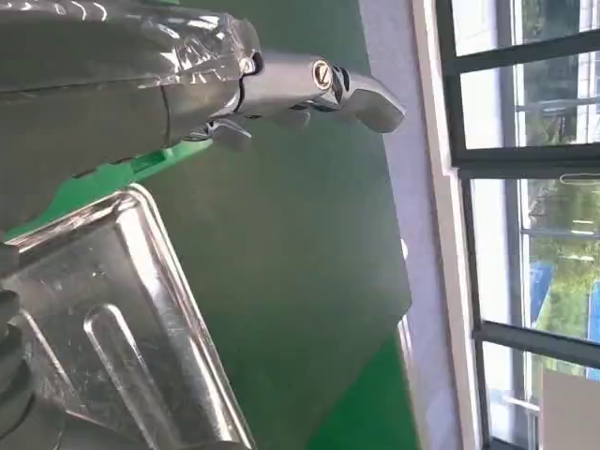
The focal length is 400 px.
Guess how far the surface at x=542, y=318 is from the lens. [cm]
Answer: Around 278.5 centimetres.
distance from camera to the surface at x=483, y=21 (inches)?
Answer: Around 88.2 inches.
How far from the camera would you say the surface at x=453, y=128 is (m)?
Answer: Around 2.466 metres.
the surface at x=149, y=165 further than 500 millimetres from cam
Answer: Nope.
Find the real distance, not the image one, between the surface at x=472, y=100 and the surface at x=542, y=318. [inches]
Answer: Around 62.3 inches.
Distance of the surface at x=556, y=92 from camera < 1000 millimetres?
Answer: Nope.
